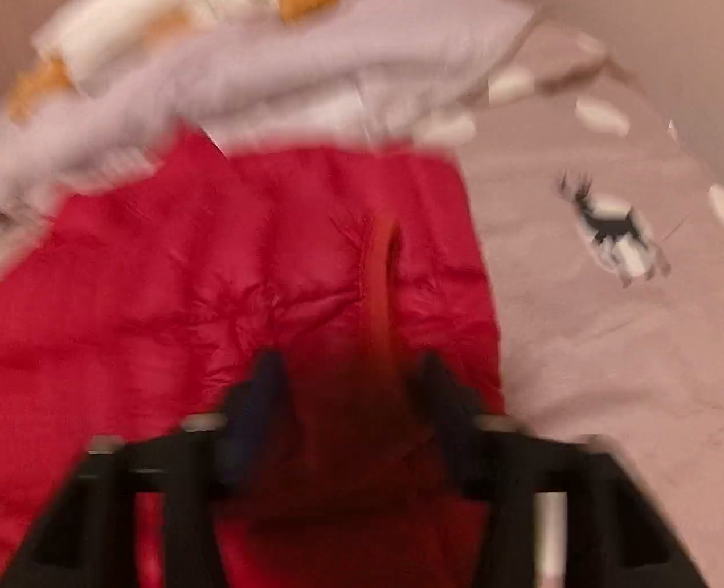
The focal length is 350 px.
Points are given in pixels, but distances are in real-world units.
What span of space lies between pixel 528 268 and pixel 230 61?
351 millimetres

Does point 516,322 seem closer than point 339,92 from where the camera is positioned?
Yes

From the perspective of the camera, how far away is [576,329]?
0.567 feet

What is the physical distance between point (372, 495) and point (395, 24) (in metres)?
0.476

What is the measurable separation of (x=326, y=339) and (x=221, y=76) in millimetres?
307

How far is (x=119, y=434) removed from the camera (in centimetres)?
13.1

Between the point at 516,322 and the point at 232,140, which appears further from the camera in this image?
the point at 232,140

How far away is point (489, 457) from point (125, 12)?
63.3 cm

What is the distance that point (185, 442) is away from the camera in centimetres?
7.1

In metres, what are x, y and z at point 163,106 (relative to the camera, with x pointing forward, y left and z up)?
(0.275, 0.200, 0.186)

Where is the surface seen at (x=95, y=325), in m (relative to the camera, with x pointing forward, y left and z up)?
(0.168, 0.162, -0.023)

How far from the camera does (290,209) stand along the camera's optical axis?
176 millimetres

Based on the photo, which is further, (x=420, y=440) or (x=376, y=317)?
(x=376, y=317)

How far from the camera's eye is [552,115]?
28.7 centimetres

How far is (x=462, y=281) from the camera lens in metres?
0.150

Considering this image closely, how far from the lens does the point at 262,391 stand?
96 millimetres

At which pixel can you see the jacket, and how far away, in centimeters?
[152, 295], 17.1 centimeters

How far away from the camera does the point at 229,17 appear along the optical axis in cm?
34.5
